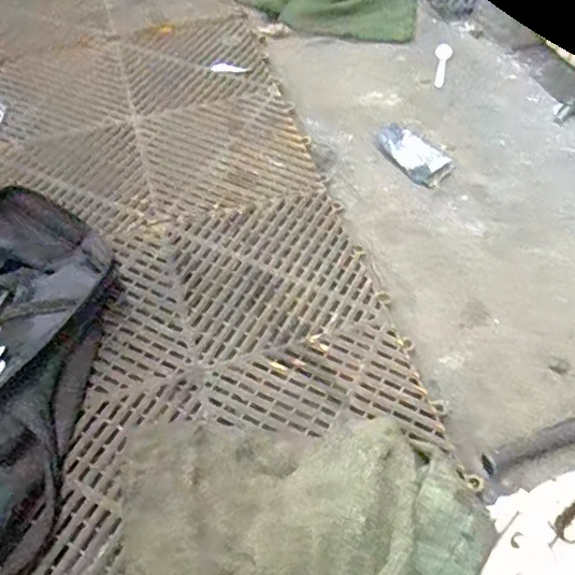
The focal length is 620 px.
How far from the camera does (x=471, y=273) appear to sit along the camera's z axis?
66.7 centimetres

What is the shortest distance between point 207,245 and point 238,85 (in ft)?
0.954

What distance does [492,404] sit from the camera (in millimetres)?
580

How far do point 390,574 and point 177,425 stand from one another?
228mm

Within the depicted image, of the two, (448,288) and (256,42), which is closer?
(448,288)

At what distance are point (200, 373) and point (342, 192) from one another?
0.287 meters

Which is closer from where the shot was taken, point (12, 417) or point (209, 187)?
point (12, 417)

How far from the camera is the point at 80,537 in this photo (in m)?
0.504

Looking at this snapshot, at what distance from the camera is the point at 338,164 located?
2.521ft

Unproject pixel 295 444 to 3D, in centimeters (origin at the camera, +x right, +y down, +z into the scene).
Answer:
(0.7, 13.7, 53.9)

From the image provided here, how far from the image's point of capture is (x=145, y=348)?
61.5 centimetres

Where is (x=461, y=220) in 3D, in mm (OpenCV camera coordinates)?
(204, -78, 719)

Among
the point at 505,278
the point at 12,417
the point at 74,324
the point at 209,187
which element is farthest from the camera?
the point at 209,187

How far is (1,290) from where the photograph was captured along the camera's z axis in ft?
1.994

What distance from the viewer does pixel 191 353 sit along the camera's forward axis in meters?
0.606

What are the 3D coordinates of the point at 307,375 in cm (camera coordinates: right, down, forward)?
(1.9, 8.4, 58.7)

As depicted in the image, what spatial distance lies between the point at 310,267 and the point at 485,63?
1.464 ft

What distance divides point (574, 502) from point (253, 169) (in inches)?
22.03

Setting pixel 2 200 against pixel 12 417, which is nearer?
pixel 12 417

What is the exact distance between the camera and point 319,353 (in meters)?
0.599

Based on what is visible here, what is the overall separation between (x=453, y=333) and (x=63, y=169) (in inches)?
19.48

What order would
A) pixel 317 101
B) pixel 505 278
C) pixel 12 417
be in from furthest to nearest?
1. pixel 317 101
2. pixel 505 278
3. pixel 12 417

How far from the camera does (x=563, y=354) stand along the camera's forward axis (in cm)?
59.9
